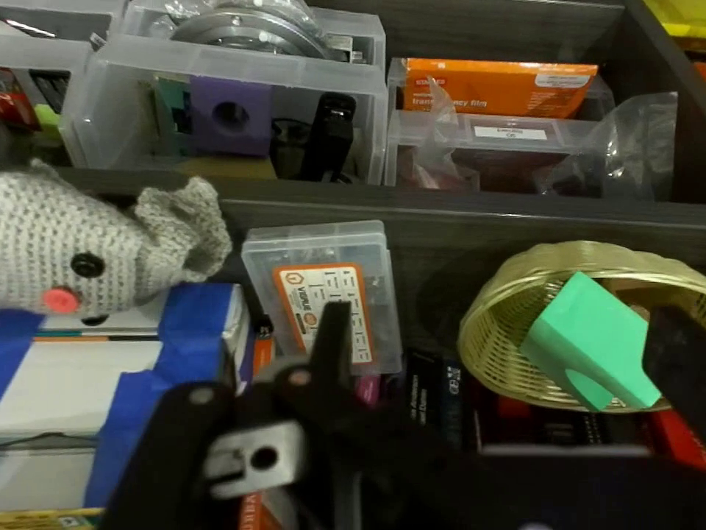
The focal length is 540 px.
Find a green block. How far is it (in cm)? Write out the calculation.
Position in the image: (591, 339)
Edges: (545, 308), (660, 398)
Span in pixels = sqrt((660 - 545)^2 + (398 - 308)^2) = 146 px
True span ≈ 7.6 cm
Distance from the camera = focal length * true span / span in pixels = 540 * 7.6 / 146 = 28.1 cm
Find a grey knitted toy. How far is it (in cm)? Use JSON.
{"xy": [26, 243], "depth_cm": 30.8}
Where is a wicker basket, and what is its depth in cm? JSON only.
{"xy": [591, 258], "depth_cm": 35.2}
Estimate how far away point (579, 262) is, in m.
0.343
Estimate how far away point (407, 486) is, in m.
0.080
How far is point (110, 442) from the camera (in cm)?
33.7
